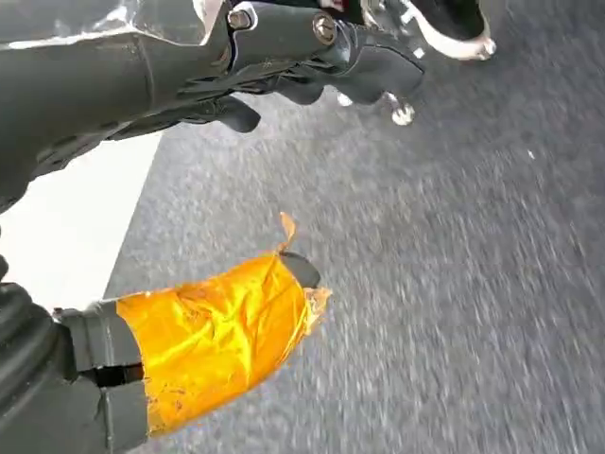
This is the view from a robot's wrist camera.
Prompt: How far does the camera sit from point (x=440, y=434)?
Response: Around 575 millimeters

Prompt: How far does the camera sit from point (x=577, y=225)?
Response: Around 605 millimeters

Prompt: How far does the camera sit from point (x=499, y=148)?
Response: Around 745 millimeters

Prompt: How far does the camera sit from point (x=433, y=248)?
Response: Around 726 millimeters

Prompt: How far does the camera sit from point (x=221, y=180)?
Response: Around 1261 millimeters

